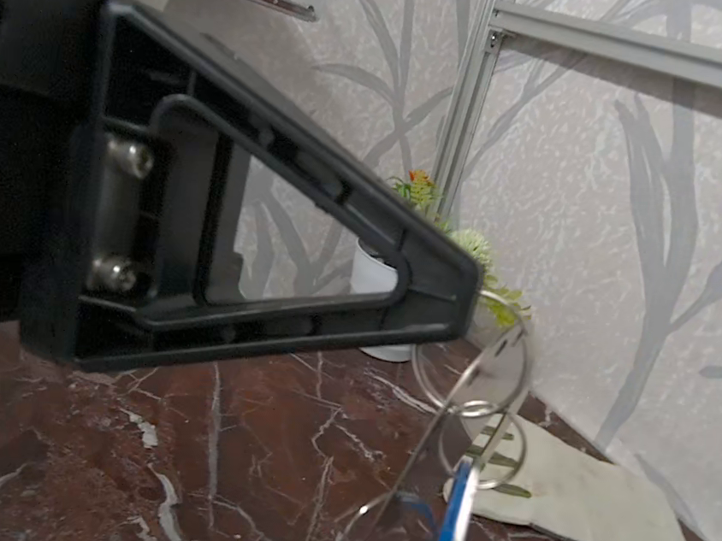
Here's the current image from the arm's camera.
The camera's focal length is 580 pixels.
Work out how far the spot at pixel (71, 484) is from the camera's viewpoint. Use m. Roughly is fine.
0.42 meters
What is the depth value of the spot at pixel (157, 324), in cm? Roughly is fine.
11 centimeters
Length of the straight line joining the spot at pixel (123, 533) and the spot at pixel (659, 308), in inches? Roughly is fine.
23 inches
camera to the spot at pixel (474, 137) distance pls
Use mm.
879 millimeters
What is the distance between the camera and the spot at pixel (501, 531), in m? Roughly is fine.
0.48 meters
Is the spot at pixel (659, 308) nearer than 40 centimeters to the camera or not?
No
